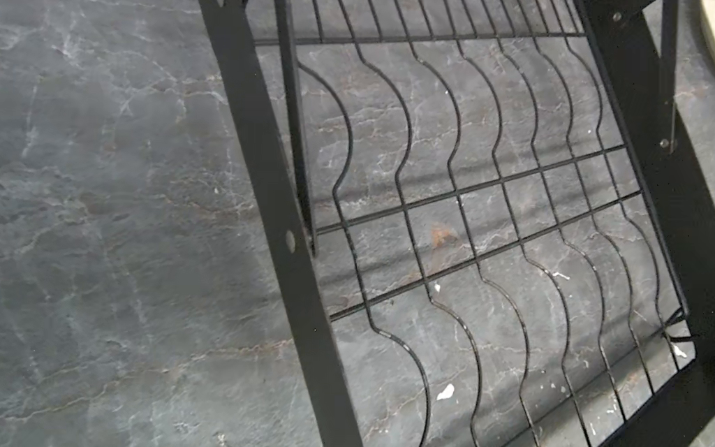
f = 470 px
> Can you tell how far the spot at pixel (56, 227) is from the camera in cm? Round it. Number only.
22
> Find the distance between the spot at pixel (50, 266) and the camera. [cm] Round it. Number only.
21
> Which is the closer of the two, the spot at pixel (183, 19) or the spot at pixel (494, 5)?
spot at pixel (183, 19)
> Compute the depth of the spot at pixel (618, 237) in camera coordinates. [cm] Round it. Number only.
33
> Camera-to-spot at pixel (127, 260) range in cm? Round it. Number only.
22
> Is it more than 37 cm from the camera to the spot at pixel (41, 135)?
no
